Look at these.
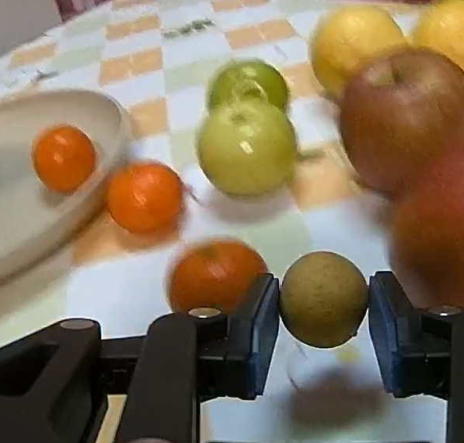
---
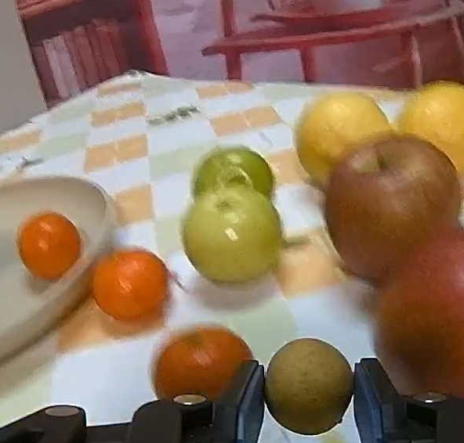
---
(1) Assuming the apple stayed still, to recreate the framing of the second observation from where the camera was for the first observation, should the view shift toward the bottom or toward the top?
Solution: Toward the top.
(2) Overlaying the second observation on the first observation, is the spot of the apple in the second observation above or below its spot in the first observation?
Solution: Below.
